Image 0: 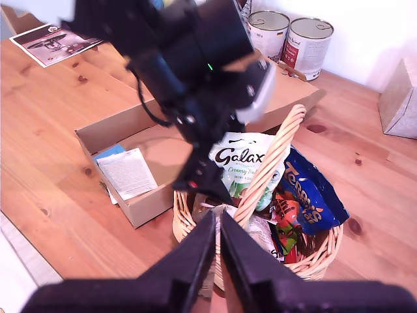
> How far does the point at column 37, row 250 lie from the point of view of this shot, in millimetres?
446 millimetres
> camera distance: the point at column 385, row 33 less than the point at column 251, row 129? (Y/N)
N
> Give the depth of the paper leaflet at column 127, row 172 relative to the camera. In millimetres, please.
540 millimetres
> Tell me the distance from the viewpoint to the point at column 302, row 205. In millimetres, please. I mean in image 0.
382 millimetres
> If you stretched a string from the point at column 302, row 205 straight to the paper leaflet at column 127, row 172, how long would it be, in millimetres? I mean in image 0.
317 millimetres
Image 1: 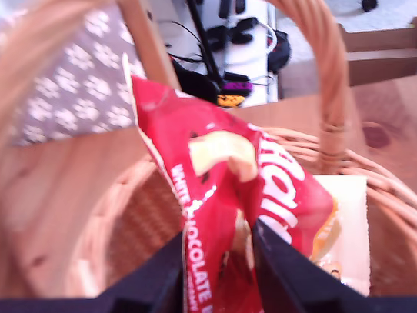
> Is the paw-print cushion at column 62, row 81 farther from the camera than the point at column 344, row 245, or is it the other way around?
the paw-print cushion at column 62, row 81
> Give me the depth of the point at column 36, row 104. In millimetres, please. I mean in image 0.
674 millimetres
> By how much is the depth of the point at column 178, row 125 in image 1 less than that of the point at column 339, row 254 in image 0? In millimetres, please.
344 millimetres
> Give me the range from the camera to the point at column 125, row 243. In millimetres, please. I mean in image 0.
458 millimetres
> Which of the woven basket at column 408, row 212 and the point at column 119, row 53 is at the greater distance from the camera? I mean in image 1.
the point at column 119, row 53
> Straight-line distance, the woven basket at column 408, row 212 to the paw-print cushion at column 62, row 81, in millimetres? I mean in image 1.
449 millimetres
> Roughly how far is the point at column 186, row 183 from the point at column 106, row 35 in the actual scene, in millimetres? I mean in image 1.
373 millimetres
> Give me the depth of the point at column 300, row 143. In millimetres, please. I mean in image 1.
230 millimetres
